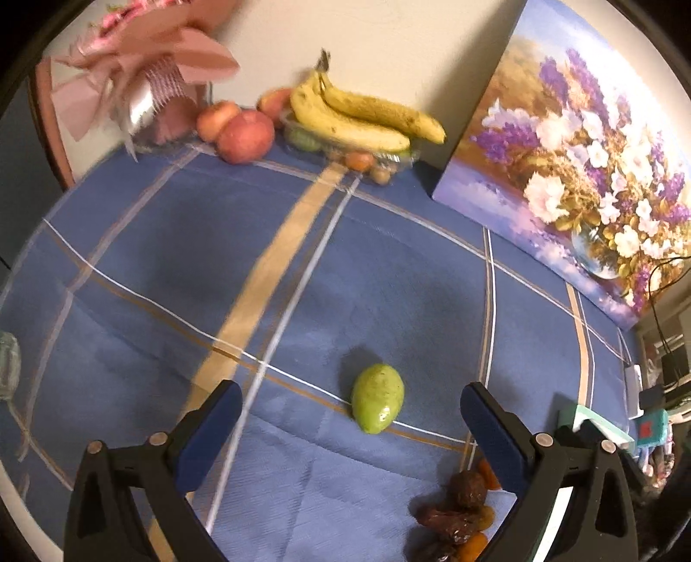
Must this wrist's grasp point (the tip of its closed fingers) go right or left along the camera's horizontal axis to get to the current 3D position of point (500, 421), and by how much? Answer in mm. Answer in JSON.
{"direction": "right", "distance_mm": 51}

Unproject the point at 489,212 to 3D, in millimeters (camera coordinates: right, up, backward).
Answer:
(197, 129, -320)

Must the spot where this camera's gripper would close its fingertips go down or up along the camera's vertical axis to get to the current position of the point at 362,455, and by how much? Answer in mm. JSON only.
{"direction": "down", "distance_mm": 78}

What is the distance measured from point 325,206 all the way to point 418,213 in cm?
11.6

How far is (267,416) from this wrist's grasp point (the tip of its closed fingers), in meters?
0.085

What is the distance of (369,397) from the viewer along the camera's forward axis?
170 mm

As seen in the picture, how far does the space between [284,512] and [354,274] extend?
0.684 feet

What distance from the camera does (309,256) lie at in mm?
240

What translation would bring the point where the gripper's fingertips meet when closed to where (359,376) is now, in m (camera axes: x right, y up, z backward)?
(0.007, -0.017, -0.055)

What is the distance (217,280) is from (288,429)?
0.135 m

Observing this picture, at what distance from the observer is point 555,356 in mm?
263

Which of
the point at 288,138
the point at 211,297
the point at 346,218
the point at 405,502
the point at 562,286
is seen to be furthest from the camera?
the point at 562,286

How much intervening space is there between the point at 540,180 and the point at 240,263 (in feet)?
1.244

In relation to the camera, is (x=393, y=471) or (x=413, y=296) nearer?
(x=393, y=471)

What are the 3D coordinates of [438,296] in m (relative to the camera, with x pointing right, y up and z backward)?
(0.089, 0.007, -0.256)

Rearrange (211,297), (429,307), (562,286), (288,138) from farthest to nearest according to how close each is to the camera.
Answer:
(562,286) > (288,138) > (429,307) > (211,297)

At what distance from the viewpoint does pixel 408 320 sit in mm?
235

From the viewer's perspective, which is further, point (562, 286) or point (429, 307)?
point (562, 286)

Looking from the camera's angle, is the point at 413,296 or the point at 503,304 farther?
the point at 503,304

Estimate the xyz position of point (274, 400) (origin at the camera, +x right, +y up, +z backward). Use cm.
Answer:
(-5.5, -7.0, -17.8)

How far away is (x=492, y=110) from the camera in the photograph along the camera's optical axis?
0.727 feet

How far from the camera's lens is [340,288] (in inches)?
9.18

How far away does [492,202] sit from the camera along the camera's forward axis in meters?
0.310

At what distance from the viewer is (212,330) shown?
18.8 centimetres

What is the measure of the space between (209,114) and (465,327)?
41.2cm

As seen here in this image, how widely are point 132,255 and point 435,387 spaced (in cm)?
31.4

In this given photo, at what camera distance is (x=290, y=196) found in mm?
271
